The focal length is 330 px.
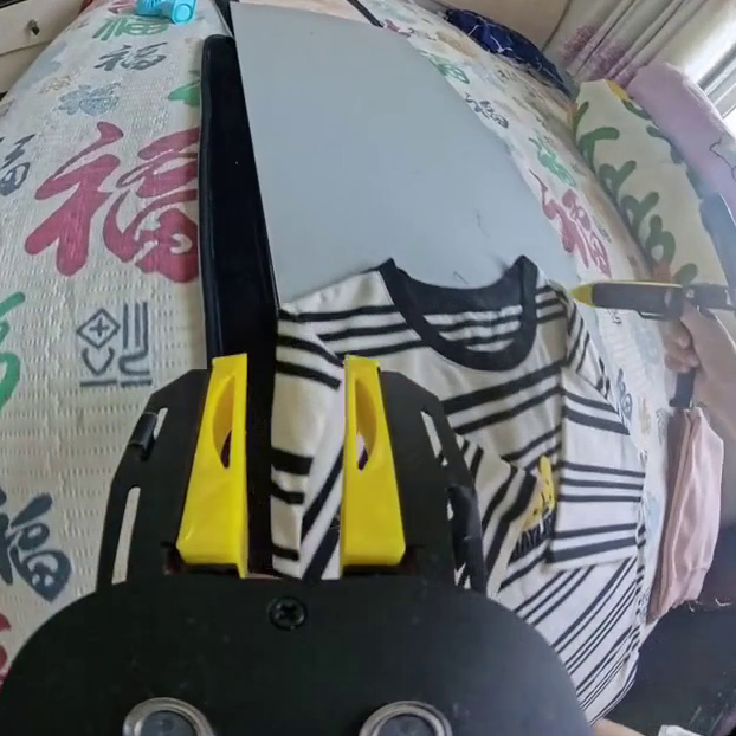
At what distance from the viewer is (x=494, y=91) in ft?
2.552

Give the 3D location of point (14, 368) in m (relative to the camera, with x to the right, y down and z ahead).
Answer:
(-0.293, 0.005, 0.173)

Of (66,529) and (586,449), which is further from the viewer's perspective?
(586,449)

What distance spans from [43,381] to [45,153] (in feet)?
1.025

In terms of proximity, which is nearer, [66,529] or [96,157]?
[66,529]

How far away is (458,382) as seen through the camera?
0.328 m

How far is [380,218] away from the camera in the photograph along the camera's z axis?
14.15 inches

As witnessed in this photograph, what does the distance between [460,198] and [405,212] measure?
4.94 inches

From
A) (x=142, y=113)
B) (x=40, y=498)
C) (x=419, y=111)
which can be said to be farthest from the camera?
(x=419, y=111)

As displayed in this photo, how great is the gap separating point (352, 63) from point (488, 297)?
55.3cm

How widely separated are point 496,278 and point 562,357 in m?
0.140

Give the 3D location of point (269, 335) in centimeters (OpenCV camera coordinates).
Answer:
(-8.1, -2.7, 26.6)

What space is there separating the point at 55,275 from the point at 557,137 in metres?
1.365

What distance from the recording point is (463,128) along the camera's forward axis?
552mm

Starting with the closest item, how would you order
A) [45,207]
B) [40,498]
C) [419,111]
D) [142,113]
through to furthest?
[40,498] → [45,207] → [142,113] → [419,111]

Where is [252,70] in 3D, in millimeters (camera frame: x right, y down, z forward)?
(-158, -480, 378)

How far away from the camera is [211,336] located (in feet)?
0.806

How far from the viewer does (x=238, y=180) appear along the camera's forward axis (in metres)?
0.301

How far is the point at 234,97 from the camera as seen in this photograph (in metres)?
0.343

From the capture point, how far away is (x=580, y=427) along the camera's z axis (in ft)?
1.307

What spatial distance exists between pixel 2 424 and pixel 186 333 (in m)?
0.186

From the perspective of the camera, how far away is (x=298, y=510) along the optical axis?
229mm

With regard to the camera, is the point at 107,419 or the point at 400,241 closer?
the point at 107,419
